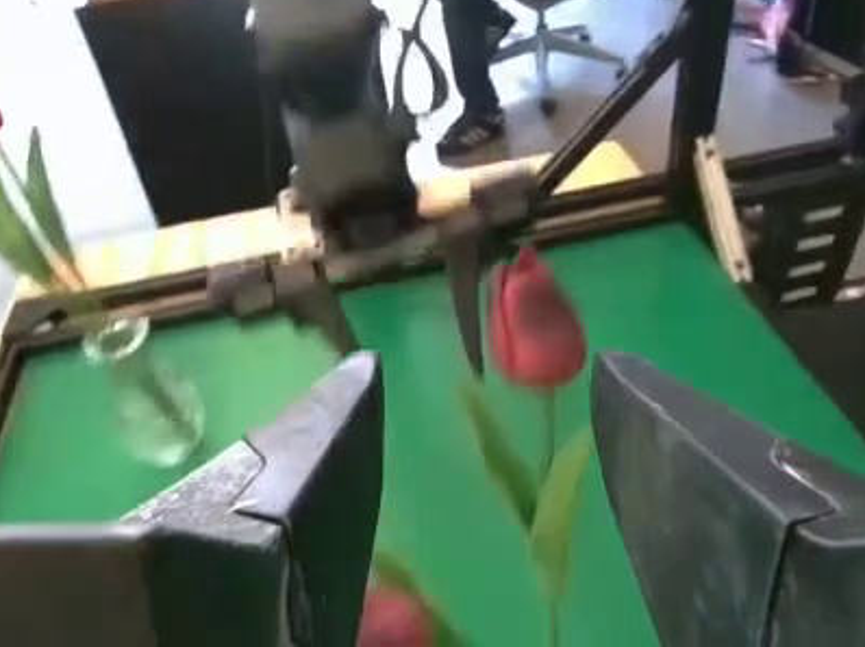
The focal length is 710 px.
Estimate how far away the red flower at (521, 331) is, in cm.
24.9
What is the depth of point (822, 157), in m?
0.826
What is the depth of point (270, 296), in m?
0.377
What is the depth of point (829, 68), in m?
2.656
